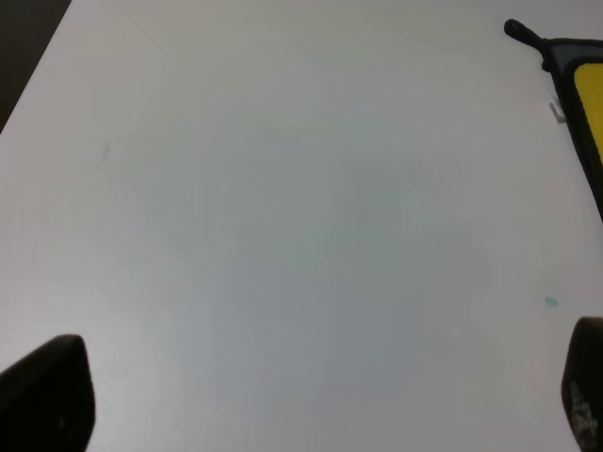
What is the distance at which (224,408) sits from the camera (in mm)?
338

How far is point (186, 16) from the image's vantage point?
1.682ft

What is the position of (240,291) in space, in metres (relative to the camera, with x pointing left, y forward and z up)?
(0.039, 0.378, -0.045)

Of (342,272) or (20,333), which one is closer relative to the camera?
(20,333)

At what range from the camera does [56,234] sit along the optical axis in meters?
0.384

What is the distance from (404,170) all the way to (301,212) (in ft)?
0.308

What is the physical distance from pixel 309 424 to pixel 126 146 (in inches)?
9.40

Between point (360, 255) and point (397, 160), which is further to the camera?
point (397, 160)

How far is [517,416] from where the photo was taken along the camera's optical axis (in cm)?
35.9

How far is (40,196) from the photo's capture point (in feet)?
1.305

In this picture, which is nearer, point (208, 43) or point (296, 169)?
point (296, 169)

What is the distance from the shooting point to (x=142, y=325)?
35.8 centimetres

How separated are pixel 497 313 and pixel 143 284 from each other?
0.238 metres

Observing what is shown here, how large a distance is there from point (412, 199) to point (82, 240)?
0.239 m

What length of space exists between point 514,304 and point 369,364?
11.6 cm

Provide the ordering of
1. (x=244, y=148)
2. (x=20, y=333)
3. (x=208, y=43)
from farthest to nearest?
(x=208, y=43) → (x=244, y=148) → (x=20, y=333)

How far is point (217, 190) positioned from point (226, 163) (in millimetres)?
26

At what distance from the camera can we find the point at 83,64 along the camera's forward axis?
0.467 m

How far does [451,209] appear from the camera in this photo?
43.8cm

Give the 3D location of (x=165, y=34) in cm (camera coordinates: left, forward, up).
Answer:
(11.6, 49.7, 16.2)

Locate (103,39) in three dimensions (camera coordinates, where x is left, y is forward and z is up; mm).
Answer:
(165, 485, 154)

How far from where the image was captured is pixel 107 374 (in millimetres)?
340

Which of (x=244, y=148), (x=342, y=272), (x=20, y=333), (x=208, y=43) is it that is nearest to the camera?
(x=20, y=333)
